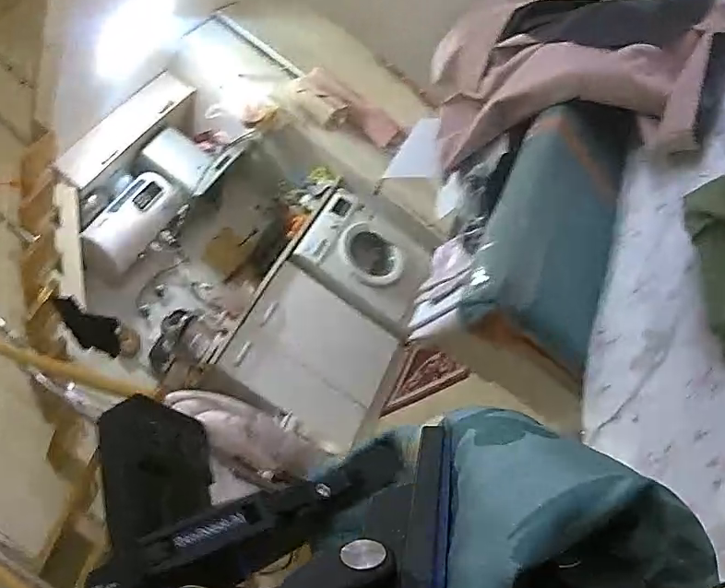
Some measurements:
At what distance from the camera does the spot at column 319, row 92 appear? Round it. About 3.20 m from the camera.
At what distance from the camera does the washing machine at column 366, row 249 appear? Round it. About 3.16 m from the camera.
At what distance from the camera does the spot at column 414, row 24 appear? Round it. About 1.70 m from the camera.
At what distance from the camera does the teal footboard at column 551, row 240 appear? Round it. About 0.78 m from the camera.
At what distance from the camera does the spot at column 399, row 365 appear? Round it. About 2.92 m from the camera.
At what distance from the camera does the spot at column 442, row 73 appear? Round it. About 1.56 m from the camera.
